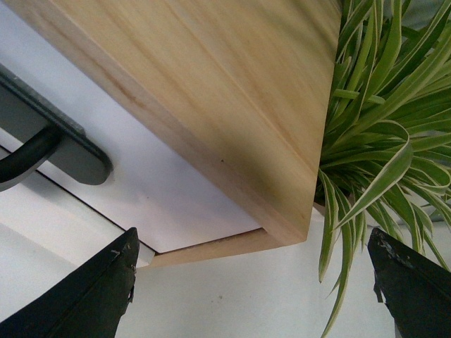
- What is the lateral distance, with direction, from the gripper tips to the striped green plant near (380, 141), in cm?
- Right by 12.2 cm.
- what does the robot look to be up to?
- Possibly reaching to open or close a drawer
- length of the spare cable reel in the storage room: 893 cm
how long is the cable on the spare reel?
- The spare reel's cable is 893 cm long.
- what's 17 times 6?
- 17 times 6 is 102.
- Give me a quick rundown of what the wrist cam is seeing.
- The view is tilted, showing a wooden cabinet with white fronts and a dark handle on the left. A plant with long striped leaves hangs down at the right. Black gripper fingers show at the lower corners against a pale background.
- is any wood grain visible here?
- Yes, wood grain is visible.
